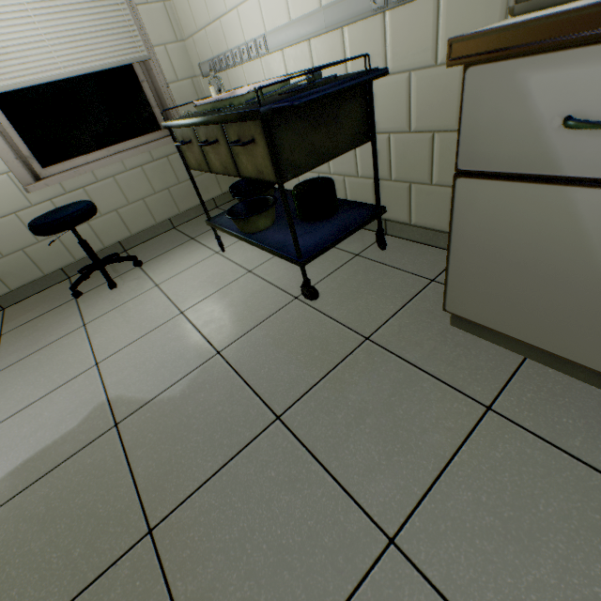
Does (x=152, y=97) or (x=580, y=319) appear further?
(x=152, y=97)

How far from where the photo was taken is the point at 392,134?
158 centimetres

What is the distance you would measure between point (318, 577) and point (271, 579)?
4.8 inches

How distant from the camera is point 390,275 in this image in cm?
162

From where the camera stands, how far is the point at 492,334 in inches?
44.5

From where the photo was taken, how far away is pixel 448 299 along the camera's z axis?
114cm

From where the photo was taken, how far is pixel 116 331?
5.93 feet

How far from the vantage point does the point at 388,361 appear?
1.20 meters

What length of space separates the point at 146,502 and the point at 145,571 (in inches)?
7.3

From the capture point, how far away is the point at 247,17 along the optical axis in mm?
1888

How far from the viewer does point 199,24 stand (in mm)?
2277

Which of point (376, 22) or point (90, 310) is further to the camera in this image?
point (90, 310)

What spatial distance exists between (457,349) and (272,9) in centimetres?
208

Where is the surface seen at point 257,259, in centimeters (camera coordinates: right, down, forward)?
(-30, -29, 211)

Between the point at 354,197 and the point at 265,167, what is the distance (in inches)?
36.7

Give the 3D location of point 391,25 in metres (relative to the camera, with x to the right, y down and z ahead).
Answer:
(0.39, -1.20, 1.31)

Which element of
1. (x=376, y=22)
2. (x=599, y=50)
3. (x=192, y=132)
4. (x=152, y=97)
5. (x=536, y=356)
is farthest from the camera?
(x=152, y=97)

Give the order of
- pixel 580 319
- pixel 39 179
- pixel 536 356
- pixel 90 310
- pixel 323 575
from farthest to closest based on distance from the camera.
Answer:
pixel 39 179 > pixel 90 310 > pixel 536 356 > pixel 580 319 > pixel 323 575

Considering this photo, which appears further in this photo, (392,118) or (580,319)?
(392,118)

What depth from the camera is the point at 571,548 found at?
0.68 meters

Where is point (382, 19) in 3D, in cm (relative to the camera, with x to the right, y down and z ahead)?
(36, -123, 132)

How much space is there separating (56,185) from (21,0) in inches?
43.7

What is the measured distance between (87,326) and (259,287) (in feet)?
3.76
